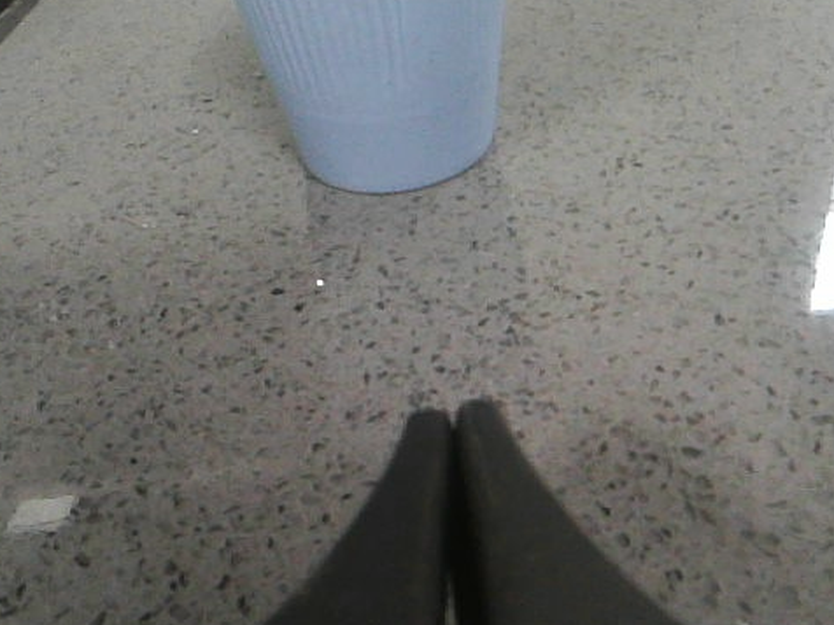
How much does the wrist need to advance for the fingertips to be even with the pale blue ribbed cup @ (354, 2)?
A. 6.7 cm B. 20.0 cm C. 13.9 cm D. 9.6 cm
D
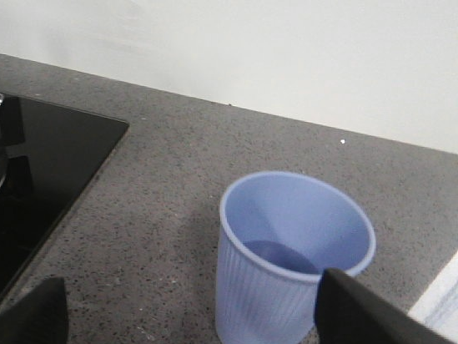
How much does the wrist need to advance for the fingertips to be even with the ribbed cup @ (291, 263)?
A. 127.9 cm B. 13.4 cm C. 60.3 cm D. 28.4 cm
B
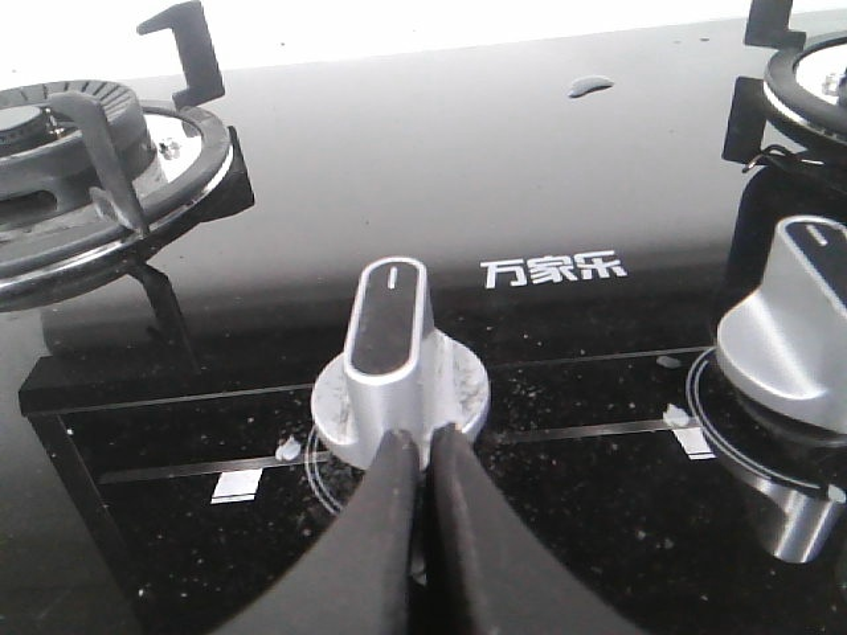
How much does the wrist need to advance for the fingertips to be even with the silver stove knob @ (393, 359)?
1.8 cm
